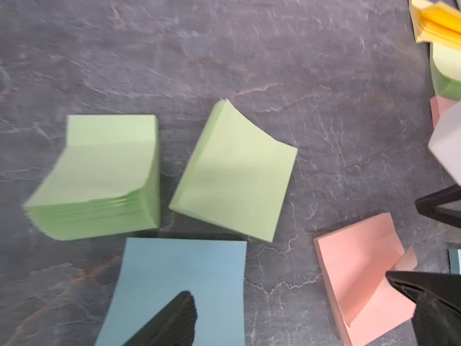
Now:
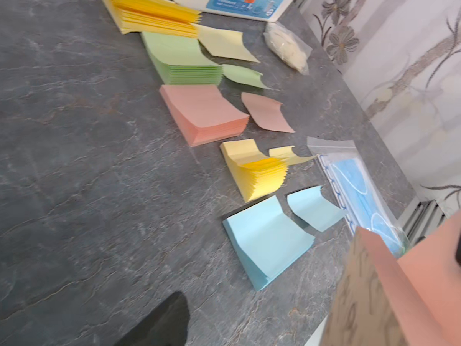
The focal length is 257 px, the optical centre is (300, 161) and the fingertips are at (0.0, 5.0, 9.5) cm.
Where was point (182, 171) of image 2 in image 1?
[428, 181]
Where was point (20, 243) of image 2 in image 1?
[323, 185]
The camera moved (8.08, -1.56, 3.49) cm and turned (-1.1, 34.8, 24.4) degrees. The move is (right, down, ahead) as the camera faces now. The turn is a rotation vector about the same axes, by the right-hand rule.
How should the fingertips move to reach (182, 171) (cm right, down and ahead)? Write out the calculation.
In image 1: (428, 181)
Lens distortion: small
Corrected for the turn = (428, 181) rotated by (1.1, -34.8, -24.4) degrees = (263, 157)
Parallax in x = 263 - 182 = 81 px
Pixels from centre = 263 - 300 = -37 px
Depth = (focal length * move right - pixels from centre * move ahead) / parallax = (257 * 8.08 - (-37) * 3.49) / 81 = (2076.56 - (-129.13)) / 81 = 2205.69 / 81 = 27.2 cm
Right of the camera = (x - centre x) * depth / focal length = (182 - 300) * 27.2 / 257 = -12.5 cm
Down from the camera = (y - centre y) * depth / focal length = (171 - 161) * 27.2 / 257 = 1.1 cm
From the fingertips = (right, down, depth) - fingertips = (-12.5, 1.1, 27.2) - (0.0, 5.0, 9.5) = (-12.5, -3.9, 17.7) cm
Between the fingers? no
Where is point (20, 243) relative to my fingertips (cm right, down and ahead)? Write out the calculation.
In image 1: (323, 185)
Lens distortion: small
Corrected for the turn = (323, 185) rotated by (1.1, -34.8, -24.4) degrees = (168, 206)
Parallax in x = 168 - 20 = 148 px
Pixels from centre = 168 - 300 = -132 px
Depth = (focal length * move right - pixels from centre * move ahead) / parallax = (257 * 8.08 - (-132) * 3.49) / 148 = (2076.56 - (-460.68)) / 148 = 2537.24 / 148 = 17.1 cm
Right of the camera ~ -18.8 cm
Down from the camera ~ 5.2 cm
From the fingertips = (right, down, depth) - fingertips = (-18.8, 5.2, 17.1) - (0.0, 5.0, 9.5) = (-18.8, 0.2, 7.6) cm
Between the fingers? no
